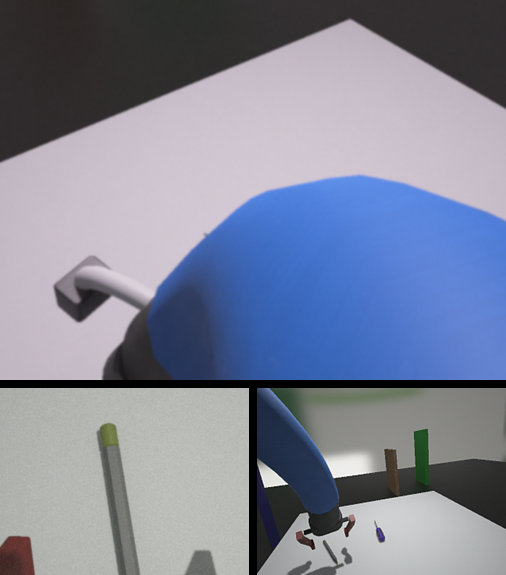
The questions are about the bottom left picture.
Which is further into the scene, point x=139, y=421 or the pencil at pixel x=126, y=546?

point x=139, y=421

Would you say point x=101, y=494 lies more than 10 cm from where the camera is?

yes

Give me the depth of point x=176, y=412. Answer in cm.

18.5 cm

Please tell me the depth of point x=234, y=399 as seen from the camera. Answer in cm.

18.8 cm

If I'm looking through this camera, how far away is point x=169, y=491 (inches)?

6.8 in

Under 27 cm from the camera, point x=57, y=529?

yes

